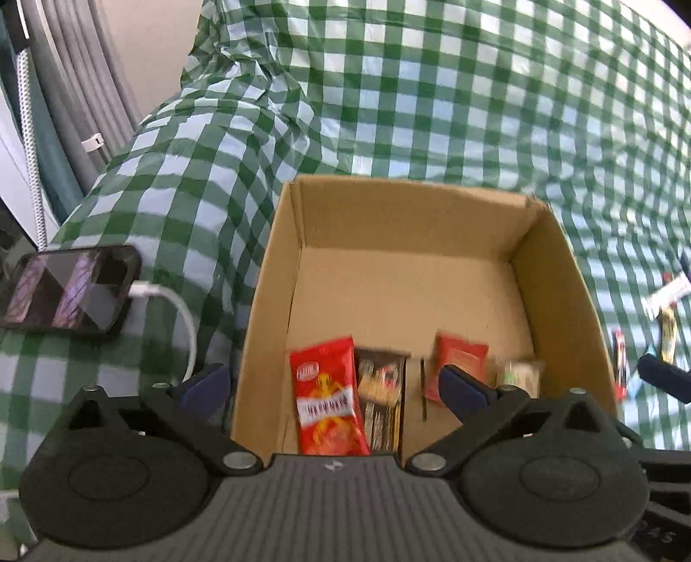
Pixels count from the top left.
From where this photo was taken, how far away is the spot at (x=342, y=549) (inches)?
~1.5 inches
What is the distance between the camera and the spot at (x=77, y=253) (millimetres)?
~198 millimetres
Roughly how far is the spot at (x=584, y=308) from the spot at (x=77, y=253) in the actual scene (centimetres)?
~43.3 centimetres
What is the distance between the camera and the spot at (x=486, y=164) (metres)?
~0.449 metres
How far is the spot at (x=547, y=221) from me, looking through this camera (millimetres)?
~280 millimetres
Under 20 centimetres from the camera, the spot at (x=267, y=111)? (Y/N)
N
